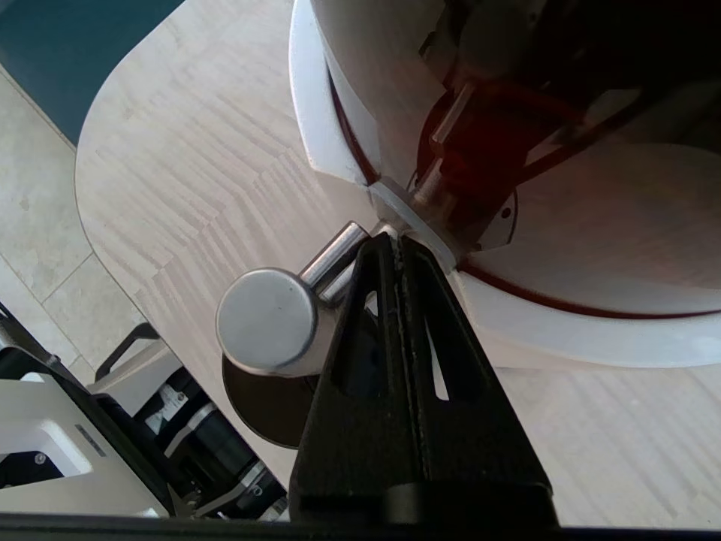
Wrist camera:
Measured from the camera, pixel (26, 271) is 126.0 cm away.
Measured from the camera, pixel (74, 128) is 81.3 cm away.
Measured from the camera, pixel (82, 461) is 39.2 cm away.
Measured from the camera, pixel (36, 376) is 44.9 cm away.
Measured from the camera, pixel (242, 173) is 39.7 cm away.
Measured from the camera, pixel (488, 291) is 13.8 cm away.
